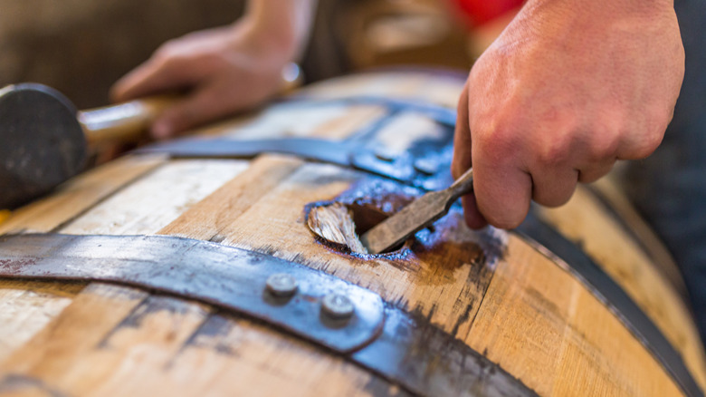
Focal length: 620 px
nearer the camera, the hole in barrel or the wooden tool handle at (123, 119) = The hole in barrel.
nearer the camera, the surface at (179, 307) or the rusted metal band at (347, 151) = The surface at (179, 307).
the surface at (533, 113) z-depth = 37.9 cm.
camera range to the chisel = 42.4 cm.
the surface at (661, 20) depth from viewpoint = 37.8 cm.
